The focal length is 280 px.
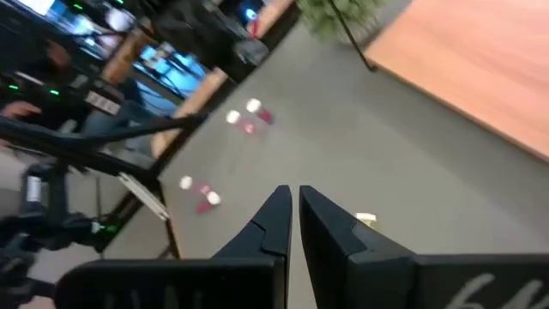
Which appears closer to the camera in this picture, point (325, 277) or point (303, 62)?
point (325, 277)

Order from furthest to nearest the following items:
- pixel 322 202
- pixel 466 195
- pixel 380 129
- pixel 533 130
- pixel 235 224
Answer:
pixel 235 224
pixel 380 129
pixel 466 195
pixel 533 130
pixel 322 202

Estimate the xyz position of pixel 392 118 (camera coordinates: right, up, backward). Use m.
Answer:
(0.174, 0.053, -0.402)

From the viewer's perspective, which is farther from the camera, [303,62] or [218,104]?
[218,104]

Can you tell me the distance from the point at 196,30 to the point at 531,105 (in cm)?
41.3

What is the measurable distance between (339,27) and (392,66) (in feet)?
0.439

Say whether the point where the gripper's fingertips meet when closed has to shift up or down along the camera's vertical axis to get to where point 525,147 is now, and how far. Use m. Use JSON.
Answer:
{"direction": "up", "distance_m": 0.026}

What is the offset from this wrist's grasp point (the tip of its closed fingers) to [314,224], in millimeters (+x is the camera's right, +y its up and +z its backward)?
(2, -3, 25)

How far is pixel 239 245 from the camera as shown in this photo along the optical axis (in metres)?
0.062

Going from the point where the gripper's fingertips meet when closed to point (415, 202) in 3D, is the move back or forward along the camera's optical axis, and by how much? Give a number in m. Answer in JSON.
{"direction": "forward", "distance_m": 0.235}

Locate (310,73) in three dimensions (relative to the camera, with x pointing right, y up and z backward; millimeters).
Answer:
(71, 154, -528)

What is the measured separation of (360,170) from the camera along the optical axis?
0.401m

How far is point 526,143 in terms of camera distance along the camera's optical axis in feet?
0.876

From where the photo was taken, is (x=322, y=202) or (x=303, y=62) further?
(x=303, y=62)

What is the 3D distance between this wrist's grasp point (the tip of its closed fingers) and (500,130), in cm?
28.8

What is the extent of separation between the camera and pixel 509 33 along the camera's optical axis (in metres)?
0.309

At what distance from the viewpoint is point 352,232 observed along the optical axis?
0.069 meters

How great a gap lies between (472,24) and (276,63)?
352mm

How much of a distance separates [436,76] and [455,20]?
8.2 centimetres

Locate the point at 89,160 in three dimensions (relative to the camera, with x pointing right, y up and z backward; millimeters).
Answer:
(-378, -12, -569)

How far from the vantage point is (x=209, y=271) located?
3.4cm

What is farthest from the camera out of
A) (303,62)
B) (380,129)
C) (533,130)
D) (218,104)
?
(218,104)

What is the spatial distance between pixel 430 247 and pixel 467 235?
4.0cm

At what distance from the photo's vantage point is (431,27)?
368mm

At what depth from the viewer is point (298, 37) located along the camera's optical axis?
583 mm

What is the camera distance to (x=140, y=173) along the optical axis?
679 mm

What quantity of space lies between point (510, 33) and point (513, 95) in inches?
3.10
